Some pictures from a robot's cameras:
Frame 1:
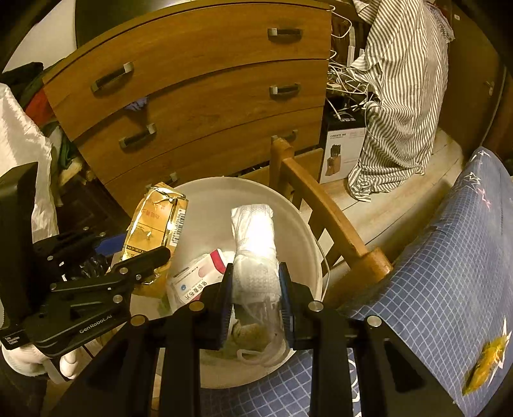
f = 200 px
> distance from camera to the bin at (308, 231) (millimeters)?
~197 mm.
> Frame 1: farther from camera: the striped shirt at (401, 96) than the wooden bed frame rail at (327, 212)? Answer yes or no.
Yes.
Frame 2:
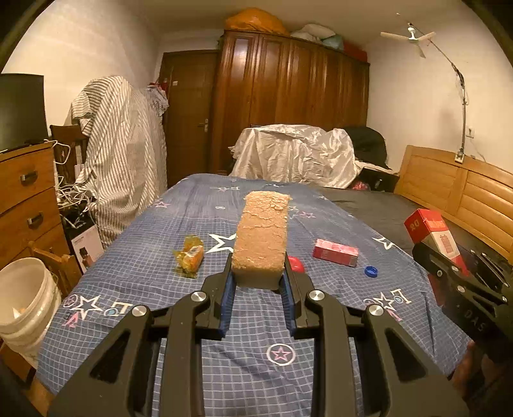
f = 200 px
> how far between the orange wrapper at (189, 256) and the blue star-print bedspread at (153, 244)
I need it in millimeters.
~145 mm.
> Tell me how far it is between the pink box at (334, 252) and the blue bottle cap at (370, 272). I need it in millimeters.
~118 mm.
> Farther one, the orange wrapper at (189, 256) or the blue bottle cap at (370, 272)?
The blue bottle cap.
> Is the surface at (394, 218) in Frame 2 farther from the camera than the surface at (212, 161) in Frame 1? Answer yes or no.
Yes.
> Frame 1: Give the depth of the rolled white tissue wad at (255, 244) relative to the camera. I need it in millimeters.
~116 mm.
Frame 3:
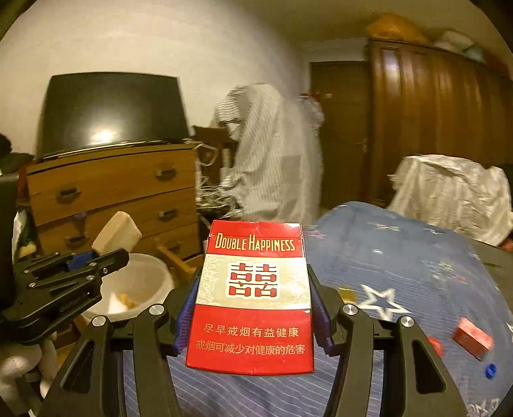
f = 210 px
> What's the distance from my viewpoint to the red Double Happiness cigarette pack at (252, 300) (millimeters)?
~86 mm.
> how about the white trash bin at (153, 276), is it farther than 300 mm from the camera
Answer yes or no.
Yes.
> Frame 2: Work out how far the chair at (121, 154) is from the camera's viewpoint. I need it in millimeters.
~1075 mm.
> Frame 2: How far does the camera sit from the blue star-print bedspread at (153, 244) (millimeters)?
~448 mm.
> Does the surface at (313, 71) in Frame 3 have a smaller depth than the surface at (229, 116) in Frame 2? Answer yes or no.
No.
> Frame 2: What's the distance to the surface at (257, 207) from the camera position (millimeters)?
~108 mm.
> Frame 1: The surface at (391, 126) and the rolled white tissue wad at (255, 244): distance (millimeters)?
~927 mm.
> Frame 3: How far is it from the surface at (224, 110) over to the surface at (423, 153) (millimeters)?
~1819 mm.
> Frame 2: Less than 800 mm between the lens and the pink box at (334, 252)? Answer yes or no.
Yes.
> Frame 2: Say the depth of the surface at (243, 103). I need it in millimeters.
~1891 mm.
